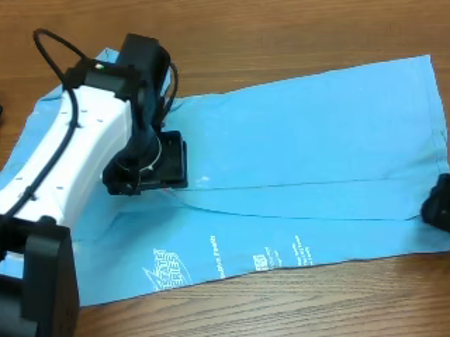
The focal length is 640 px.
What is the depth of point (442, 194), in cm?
81.0
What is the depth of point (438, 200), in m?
0.81
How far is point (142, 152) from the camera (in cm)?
73.9
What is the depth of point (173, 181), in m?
0.81
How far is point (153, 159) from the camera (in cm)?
77.0
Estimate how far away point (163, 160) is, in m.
0.80
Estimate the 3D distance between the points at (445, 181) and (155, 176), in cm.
36.4
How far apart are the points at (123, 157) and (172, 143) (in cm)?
8.2
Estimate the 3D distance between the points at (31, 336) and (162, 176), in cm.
33.1
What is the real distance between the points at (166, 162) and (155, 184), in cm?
3.2
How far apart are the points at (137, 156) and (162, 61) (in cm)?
11.4
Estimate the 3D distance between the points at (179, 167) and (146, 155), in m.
0.05
